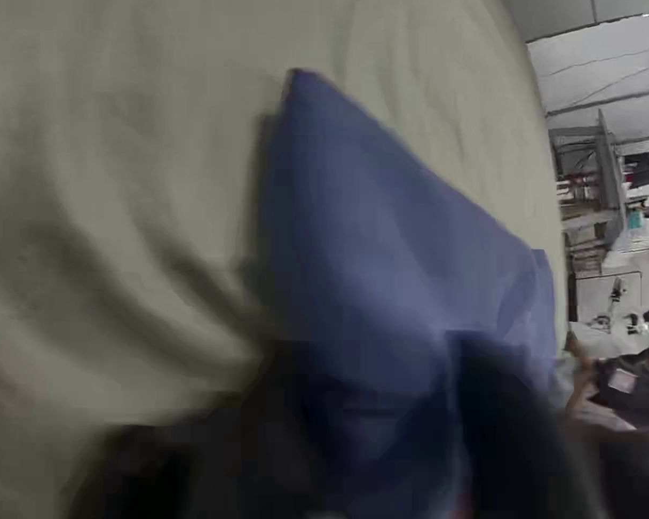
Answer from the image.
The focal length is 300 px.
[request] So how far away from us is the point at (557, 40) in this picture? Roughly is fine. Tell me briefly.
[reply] 142 centimeters from the camera.
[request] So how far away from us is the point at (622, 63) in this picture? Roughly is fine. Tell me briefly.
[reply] 105 centimeters from the camera.
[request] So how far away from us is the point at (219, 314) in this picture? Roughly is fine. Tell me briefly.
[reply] 8 centimeters from the camera.
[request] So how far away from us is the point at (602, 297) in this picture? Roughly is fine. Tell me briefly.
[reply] 232 centimeters from the camera.
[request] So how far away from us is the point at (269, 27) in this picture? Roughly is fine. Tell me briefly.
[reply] 9 centimeters from the camera.
